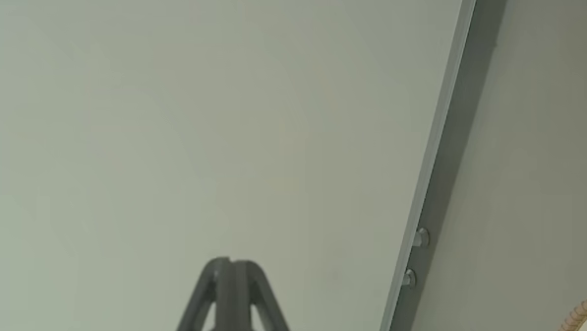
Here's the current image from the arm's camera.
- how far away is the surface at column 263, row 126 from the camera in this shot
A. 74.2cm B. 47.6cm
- A
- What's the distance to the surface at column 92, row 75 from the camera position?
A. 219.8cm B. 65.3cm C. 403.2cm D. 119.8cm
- B
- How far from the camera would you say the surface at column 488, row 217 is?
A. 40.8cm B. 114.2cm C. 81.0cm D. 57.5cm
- C
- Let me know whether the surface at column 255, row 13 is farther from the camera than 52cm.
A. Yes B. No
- A
